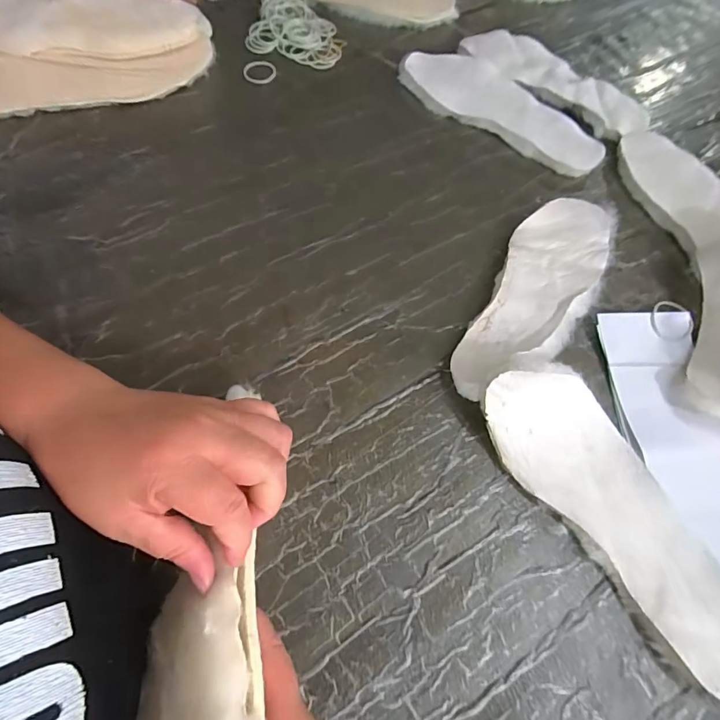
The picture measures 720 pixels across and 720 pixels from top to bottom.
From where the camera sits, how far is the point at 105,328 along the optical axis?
1.263ft

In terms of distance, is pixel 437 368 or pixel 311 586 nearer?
pixel 311 586

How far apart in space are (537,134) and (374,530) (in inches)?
19.65

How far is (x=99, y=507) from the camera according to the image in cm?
20.9

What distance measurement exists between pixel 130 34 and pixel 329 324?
433mm

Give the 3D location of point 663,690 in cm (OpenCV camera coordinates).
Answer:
(20.2, 22.0, 29.0)

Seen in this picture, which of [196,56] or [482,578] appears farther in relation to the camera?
[196,56]

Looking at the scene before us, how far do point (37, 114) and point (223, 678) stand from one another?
1.973 ft

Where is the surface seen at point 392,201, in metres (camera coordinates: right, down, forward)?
(0.035, -0.174, 0.479)

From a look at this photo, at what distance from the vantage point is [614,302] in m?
0.433

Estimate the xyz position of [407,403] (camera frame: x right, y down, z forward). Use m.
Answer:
(0.041, 0.037, 0.376)

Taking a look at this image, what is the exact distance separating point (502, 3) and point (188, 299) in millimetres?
680

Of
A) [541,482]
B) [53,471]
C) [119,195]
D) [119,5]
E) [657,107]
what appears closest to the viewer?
[53,471]

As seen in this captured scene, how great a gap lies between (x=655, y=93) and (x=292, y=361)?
62.2 cm

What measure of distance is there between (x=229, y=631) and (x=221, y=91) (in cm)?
59.3

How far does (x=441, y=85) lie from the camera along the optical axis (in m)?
0.555

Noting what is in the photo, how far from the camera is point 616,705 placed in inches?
11.23

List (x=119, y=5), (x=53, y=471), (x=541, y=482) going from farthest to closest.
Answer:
(x=119, y=5) → (x=541, y=482) → (x=53, y=471)

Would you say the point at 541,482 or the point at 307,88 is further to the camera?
the point at 307,88

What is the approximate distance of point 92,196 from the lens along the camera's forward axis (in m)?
0.453

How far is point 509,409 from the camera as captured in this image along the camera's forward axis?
1.139ft

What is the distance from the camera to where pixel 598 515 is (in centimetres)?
33.2

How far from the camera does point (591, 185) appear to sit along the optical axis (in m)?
0.506
